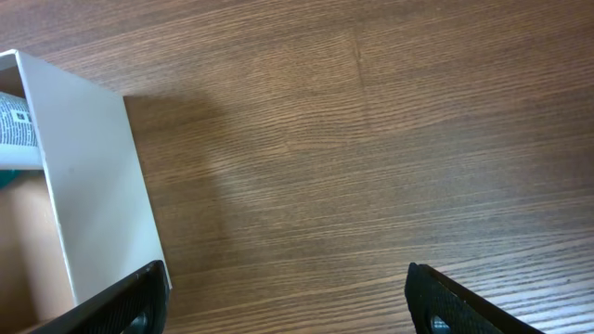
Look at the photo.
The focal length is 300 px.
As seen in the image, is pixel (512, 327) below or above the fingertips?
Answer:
below
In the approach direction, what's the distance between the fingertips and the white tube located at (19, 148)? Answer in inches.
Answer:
4.3 in
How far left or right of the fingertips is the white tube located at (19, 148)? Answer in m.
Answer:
0.181 m to the left
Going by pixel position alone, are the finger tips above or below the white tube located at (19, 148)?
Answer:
below
